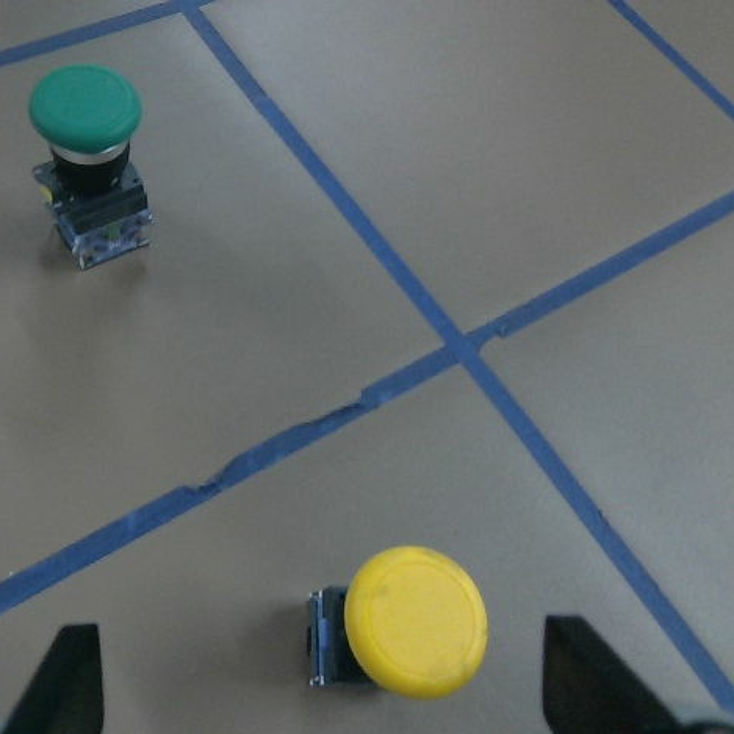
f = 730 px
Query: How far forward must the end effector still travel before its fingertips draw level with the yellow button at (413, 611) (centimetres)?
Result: Something like 2.9 cm.
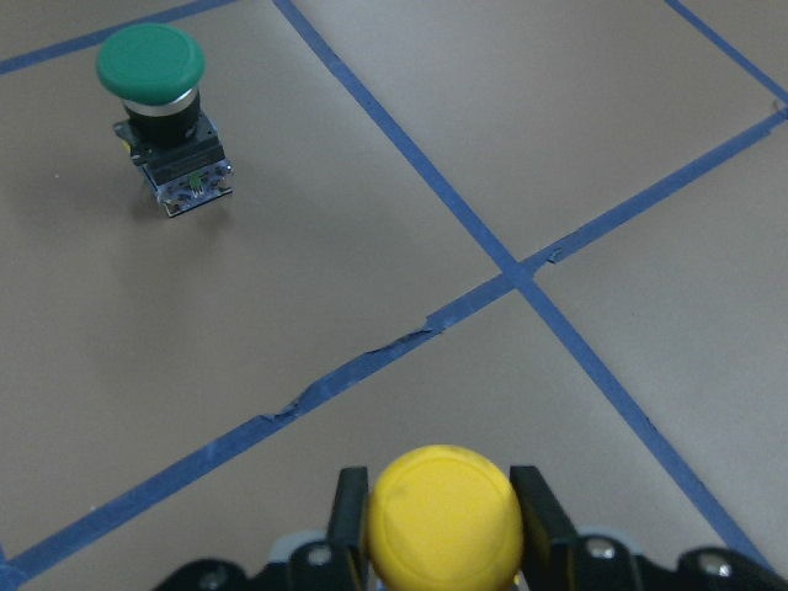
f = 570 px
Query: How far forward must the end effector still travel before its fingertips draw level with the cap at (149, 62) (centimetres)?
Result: Something like 6.6 cm.
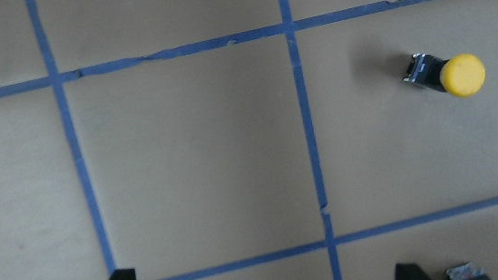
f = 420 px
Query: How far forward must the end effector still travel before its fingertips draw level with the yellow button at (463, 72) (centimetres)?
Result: Something like 21.9 cm.
